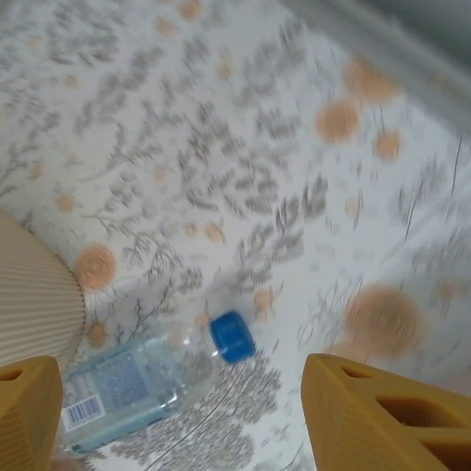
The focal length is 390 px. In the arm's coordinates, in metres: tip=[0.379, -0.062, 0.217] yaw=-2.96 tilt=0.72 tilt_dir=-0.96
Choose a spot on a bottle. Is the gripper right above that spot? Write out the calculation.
Bottle: at (137, 383)
Going straight down, the gripper lands at: (275, 329)
Gap right in the image ≈ -0.082 m
Gap up in the image ≈ -0.032 m
Image right, in the arm's axes = (cos(yaw), sin(yaw)) = (cos(-2.96), sin(-2.96)) = (-0.984, -0.181)
Image up, in the arm's axes = (-sin(yaw), cos(yaw)) = (0.181, -0.984)
Move = gap right × image right + gap up × image up = -0.082 × (-0.984, -0.181) + (-0.032) × (0.181, -0.984) = (0.075, 0.046) m
New position = tip + move = (0.379, -0.062) + (0.075, 0.046) = (0.454, -0.016) m
Distance to move = √(0.075² + 0.046²) = 0.088 m
Lined up (within 0.02 m)? 0.088 ≥ 0.02, so no
